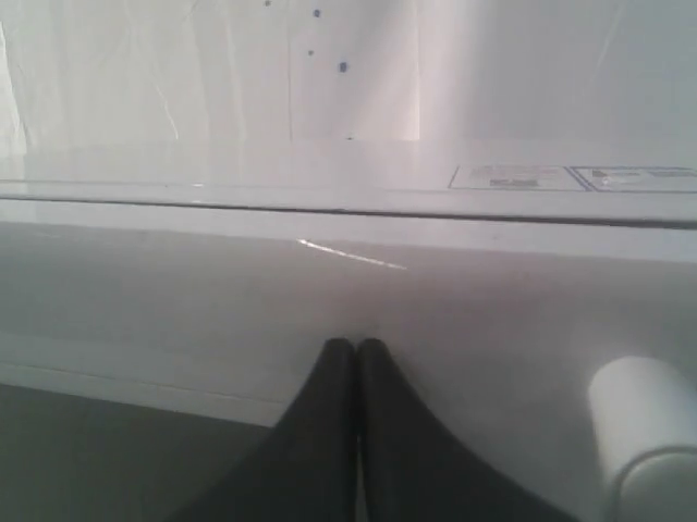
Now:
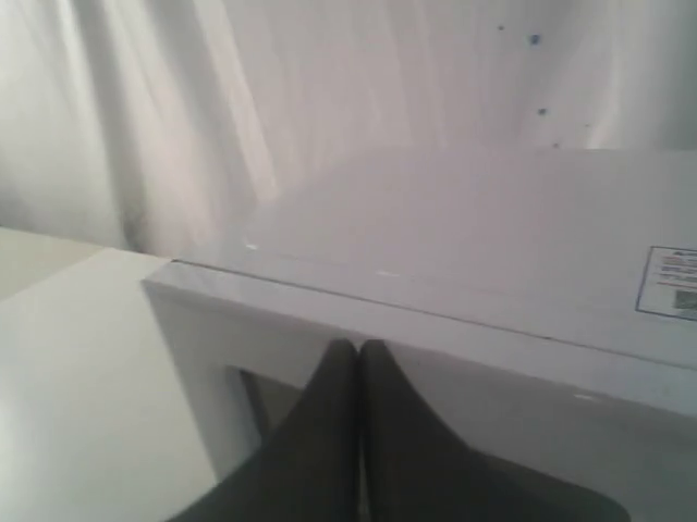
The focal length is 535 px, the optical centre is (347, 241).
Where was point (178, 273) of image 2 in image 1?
out of view
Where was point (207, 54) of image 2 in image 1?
out of view
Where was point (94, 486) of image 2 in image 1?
out of view
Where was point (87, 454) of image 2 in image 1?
out of view
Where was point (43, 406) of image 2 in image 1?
out of view
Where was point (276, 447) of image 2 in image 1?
on the gripper
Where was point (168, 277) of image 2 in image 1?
out of view
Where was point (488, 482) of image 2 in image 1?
on the gripper
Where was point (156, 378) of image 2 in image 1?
out of view
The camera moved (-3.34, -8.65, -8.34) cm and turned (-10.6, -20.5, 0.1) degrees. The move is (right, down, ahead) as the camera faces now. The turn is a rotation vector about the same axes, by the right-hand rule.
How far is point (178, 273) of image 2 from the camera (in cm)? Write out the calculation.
Same point in image 1: out of view, so can't triangulate
Estimated depth: about 34.7 cm
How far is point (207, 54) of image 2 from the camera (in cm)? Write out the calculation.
Same point in image 1: out of view, so can't triangulate
Estimated depth: about 82.4 cm
